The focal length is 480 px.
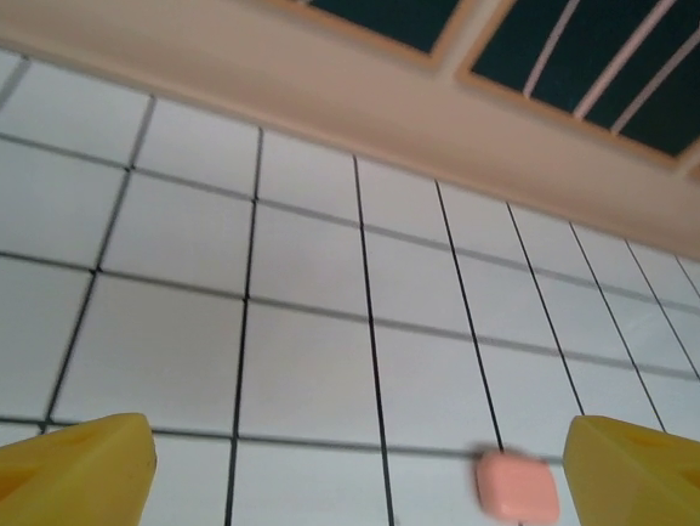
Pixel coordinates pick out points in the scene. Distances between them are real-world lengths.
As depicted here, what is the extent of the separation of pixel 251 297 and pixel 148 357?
0.084m

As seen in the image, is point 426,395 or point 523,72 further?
point 523,72

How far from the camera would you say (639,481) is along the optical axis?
0.227 ft

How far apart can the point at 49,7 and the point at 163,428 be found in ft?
1.210

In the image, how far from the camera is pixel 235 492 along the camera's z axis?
26.9cm

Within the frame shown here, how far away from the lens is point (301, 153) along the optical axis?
18.56 inches

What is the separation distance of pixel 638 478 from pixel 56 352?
0.295 m

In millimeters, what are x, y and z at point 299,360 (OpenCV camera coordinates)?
(-35, 68, 335)

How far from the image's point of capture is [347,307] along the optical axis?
1.246 feet

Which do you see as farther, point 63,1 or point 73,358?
point 63,1

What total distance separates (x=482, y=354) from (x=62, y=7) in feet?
1.521

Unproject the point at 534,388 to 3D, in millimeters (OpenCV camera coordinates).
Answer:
(159, 107, 410)

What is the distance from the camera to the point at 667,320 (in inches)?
22.19

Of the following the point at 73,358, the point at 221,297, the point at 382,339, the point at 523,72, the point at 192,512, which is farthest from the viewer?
the point at 523,72

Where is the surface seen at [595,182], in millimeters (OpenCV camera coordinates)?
(308, -100, 596)

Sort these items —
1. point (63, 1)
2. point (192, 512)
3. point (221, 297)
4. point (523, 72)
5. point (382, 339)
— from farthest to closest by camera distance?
point (523, 72) → point (63, 1) → point (382, 339) → point (221, 297) → point (192, 512)

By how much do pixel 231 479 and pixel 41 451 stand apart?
0.219m

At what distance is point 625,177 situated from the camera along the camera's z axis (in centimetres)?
59.4

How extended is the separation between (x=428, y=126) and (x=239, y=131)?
202 mm

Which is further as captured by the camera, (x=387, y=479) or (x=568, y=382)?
(x=568, y=382)

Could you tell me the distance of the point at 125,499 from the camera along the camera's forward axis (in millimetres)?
83

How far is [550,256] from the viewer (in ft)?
1.779

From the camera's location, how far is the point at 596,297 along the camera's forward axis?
1.743 feet
